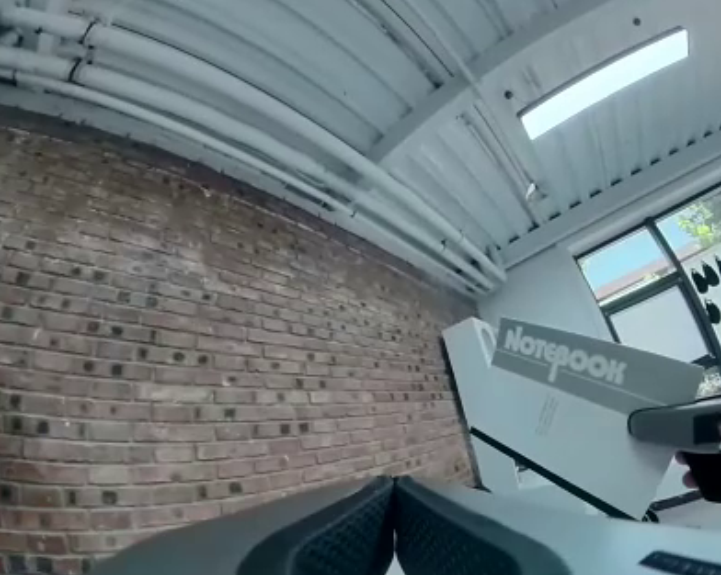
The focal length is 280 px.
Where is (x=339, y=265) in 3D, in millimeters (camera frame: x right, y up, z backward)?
(-122, 128, -1610)

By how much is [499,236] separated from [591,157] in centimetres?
116.2

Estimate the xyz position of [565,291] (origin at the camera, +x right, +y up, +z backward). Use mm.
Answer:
(1977, 30, -2295)

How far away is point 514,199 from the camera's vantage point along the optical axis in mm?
2294

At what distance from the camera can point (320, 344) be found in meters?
1.225

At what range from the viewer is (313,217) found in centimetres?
168.1

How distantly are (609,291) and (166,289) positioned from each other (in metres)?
3.482

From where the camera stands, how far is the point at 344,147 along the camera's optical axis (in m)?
1.354

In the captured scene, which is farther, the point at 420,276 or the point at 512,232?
the point at 512,232

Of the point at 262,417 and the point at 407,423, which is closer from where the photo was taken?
the point at 262,417

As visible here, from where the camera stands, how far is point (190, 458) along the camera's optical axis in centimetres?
65.6

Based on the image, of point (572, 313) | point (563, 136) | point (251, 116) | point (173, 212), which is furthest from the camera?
point (572, 313)

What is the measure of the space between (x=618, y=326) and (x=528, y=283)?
1.050 meters

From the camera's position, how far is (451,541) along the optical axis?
58mm

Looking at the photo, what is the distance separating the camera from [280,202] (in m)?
1.546

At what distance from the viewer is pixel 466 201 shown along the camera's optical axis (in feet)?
7.458

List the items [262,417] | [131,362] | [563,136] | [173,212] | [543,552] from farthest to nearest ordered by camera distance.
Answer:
[563,136] > [173,212] > [262,417] > [131,362] > [543,552]

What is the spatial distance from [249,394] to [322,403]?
1.022 ft

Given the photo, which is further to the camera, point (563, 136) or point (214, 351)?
point (563, 136)

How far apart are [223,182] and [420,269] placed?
1.627 meters

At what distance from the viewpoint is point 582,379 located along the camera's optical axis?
189 millimetres

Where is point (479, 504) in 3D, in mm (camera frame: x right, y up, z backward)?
(37, -69, -66)

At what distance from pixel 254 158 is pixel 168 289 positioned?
748 mm
